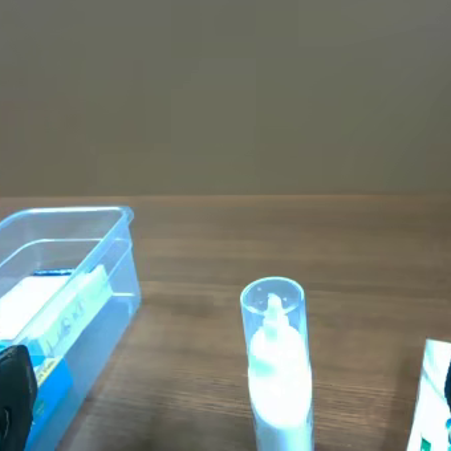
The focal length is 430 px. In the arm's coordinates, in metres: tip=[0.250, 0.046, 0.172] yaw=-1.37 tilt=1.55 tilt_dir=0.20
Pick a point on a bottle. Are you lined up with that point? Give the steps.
Bottle: pixel (272, 296)
Going straight down, the gripper lands: below the image
Gap right in the image ≈ 0.004 m
Gap up in the image ≈ 0.088 m
Image right, in the arm's axes = (cos(yaw), sin(yaw)) = (cos(-1.37), sin(-1.37)) = (0.199, -0.980)
Image up, in the arm's axes = (-sin(yaw), cos(yaw)) = (0.980, 0.199)
Move = gap right * image right + gap up * image up = 0.004 * (0.199, -0.980) + 0.088 * (0.980, 0.199) = (0.087, 0.014) m
New position = tip + move = (0.250, 0.046) + (0.087, 0.014) = (0.337, 0.060) m
Length of the move = sqrt(0.087^2 + 0.014^2) = 0.088 m
Lined up (within 0.02 m)? 0.088 >= 0.02, so no
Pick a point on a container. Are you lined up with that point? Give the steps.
Container: pixel (65, 244)
Going straight down, the gripper lands: below the image
Gap right in the image ≈ -0.198 m
Gap up in the image ≈ 0.293 m
Image right, in the arm's axes = (cos(yaw), sin(yaw)) = (cos(-1.37), sin(-1.37)) = (0.199, -0.980)
Image up, in the arm's axes = (-sin(yaw), cos(yaw)) = (0.980, 0.199)
Move = gap right * image right + gap up * image up = -0.198 * (0.199, -0.980) + 0.293 * (0.980, 0.199) = (0.248, 0.252) m
New position = tip + move = (0.250, 0.046) + (0.248, 0.252) = (0.498, 0.298) m
Length of the move = sqrt(0.248^2 + 0.252^2) = 0.354 m
Lined up (within 0.02 m)? 0.354 >= 0.02, so no
